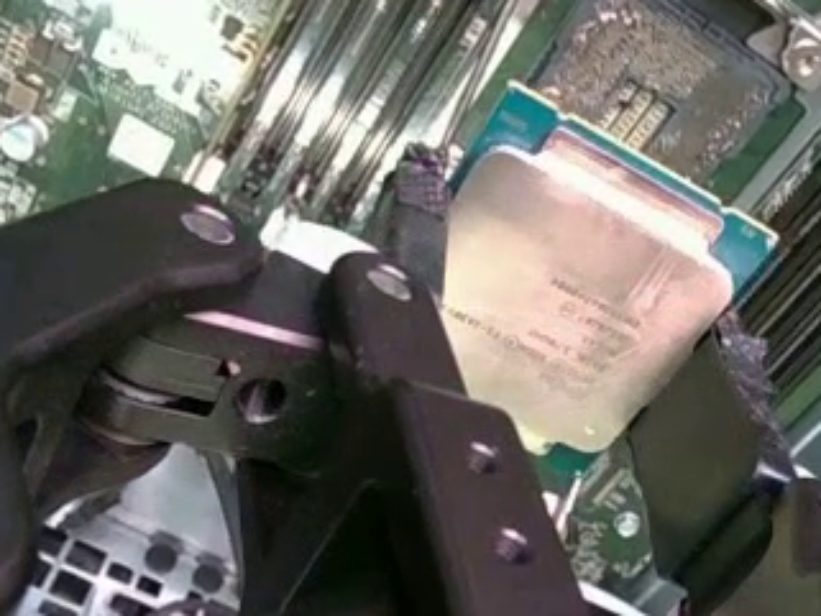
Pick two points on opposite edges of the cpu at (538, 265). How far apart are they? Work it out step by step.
Real size ≈ 4.2 cm
Edges: (448, 210), (686, 355)
Apparent size = √((686 − 448)² + (355 − 210)²) = 279 px
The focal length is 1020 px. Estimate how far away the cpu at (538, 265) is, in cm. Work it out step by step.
Depth = focal length × real size / apparent size = 1020 × 4.2 / 279 = 15.4 cm
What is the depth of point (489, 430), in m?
0.090
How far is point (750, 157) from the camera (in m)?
0.240
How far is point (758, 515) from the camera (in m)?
0.123
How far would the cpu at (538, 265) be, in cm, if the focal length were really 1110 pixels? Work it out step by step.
Depth = focal length × real size / apparent size = 1110 × 4.2 / 279 = 16.7 cm
